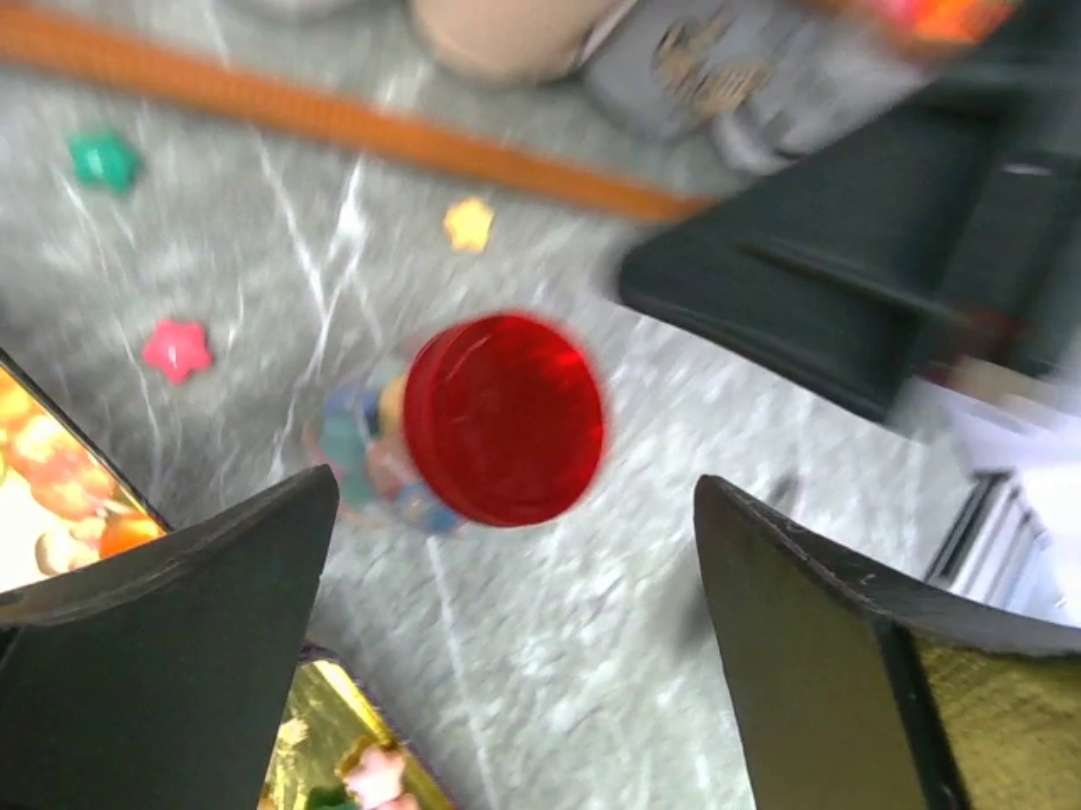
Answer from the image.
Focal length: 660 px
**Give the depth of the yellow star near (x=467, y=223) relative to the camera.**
324 mm

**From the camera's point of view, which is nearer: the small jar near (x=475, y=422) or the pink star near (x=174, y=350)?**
the small jar

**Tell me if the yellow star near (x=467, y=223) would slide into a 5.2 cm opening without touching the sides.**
yep

